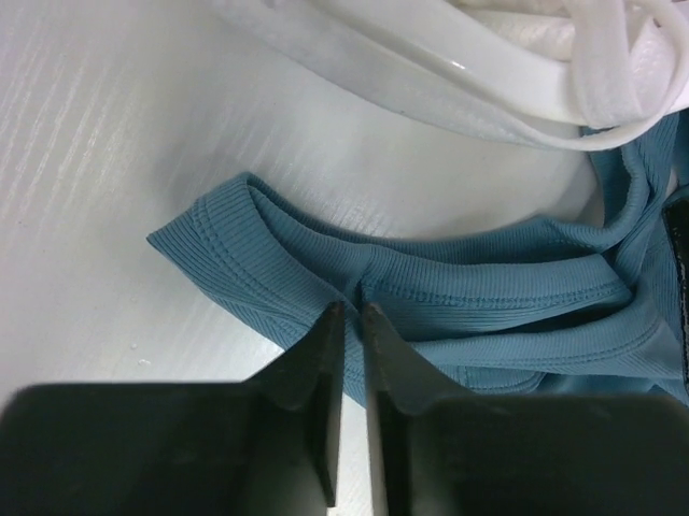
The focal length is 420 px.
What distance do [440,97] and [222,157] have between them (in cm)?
9.1

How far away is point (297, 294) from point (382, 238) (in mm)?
47

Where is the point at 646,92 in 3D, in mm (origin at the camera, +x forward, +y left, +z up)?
(78, -56, 31)

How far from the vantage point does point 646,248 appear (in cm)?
18.2

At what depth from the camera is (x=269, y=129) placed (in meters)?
0.15

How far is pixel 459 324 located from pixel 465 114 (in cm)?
10.3

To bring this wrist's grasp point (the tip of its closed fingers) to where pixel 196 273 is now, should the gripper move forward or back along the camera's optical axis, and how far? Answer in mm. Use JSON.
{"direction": "back", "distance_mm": 18}

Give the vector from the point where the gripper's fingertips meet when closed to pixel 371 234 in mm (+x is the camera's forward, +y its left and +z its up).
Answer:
(21, -8, 29)

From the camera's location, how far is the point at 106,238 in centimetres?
14.2

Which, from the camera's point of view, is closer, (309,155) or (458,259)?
(309,155)

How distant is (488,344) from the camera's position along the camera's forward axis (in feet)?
0.55

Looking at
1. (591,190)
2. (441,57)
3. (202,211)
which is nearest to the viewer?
(441,57)

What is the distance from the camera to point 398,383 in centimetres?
8.0

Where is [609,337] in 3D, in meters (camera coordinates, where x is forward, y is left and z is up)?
(0.171, -0.107, -0.032)

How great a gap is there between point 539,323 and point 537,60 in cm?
12.5

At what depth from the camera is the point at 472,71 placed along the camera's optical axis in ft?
0.24

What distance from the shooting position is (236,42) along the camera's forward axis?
0.14 meters

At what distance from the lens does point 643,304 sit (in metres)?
0.18

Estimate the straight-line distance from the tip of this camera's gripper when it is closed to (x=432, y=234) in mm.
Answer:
53

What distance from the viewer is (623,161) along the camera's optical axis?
0.17 metres

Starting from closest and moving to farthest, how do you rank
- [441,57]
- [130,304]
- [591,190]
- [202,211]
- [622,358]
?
1. [441,57]
2. [202,211]
3. [130,304]
4. [622,358]
5. [591,190]

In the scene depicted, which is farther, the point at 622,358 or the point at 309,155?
the point at 622,358

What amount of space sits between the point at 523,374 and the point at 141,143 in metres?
0.18

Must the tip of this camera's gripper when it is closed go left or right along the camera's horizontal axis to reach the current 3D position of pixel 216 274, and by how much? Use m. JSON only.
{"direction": "left", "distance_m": 0.043}

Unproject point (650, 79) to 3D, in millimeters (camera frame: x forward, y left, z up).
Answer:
(79, -57, 34)

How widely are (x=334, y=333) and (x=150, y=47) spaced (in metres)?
0.10

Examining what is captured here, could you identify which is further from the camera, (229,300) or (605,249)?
(605,249)
